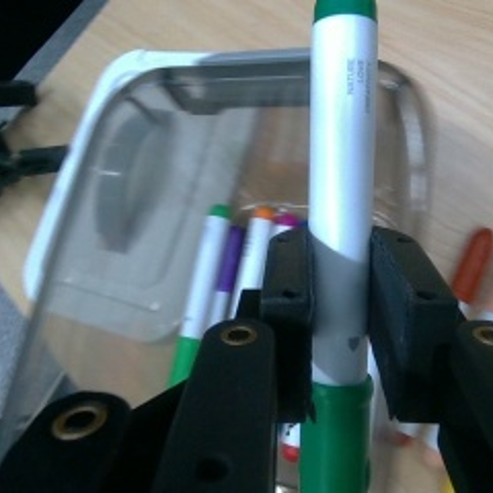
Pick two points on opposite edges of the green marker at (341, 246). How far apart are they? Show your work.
True size ≈ 1.2 cm
Edge pixels: (314, 245), (367, 247)
Apparent size = √((367 − 314)² + (247 − 245)²) = 53 px
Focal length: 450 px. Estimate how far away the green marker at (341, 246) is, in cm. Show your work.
Depth = focal length × true size / apparent size = 450 × 1.2 / 53 = 10.2 cm
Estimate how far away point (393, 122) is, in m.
0.197
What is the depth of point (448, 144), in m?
0.298
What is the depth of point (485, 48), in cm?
30.9
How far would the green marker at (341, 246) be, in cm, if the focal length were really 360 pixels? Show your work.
Depth = focal length × true size / apparent size = 360 × 1.2 / 53 = 8.2 cm
